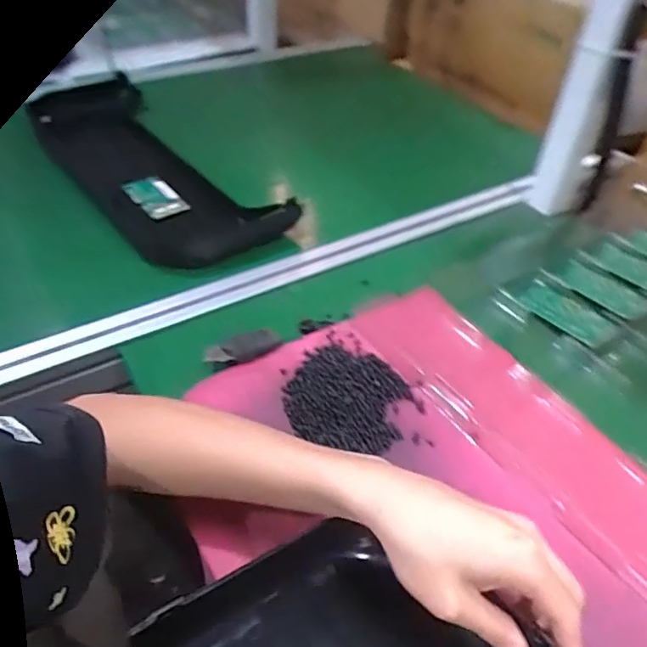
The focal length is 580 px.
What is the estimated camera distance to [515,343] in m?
0.639

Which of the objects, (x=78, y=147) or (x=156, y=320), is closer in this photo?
(x=156, y=320)

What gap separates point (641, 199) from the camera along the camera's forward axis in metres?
1.023

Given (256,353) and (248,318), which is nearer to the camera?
(256,353)

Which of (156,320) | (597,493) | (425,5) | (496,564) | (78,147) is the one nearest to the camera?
(496,564)

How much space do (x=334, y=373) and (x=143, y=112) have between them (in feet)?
2.342

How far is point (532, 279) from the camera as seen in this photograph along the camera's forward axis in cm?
65.3

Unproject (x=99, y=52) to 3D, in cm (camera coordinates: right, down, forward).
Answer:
(-43.7, -53.0, 112.7)

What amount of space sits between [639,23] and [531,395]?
1.317 ft

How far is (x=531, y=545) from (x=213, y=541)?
220 millimetres

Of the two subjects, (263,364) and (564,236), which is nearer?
(263,364)

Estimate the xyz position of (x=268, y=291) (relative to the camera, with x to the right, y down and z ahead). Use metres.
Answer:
(-0.060, -0.035, 0.636)

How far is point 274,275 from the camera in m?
0.655

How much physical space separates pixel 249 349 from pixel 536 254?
383 mm

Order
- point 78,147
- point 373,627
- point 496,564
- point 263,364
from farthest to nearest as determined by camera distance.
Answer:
1. point 78,147
2. point 263,364
3. point 373,627
4. point 496,564

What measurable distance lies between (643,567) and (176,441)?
0.332 metres

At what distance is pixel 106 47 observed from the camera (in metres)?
1.147

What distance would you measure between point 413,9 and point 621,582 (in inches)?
47.28

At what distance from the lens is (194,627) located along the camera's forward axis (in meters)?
0.306

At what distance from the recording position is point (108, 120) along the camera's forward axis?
930mm

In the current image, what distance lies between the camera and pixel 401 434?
0.489 m

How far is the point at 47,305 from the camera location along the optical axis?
0.664 meters

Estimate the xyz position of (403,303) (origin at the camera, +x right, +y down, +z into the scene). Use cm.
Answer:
(8.2, -2.0, 58.8)
